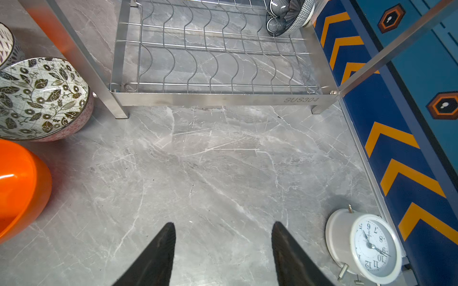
From the tips of the fingers, how far is it to the dark petal-shaped bowl seen at (287,15)? Answer in a sentence.
The dark petal-shaped bowl seen at (287,15) is 44.5 cm away.
Where does the white alarm clock seen at (366,245) sit relative to the end effector, in its frame, along all three axes? Tell me briefly.
Should be 20.4 cm right, 14.2 cm down and 8.3 cm forward.
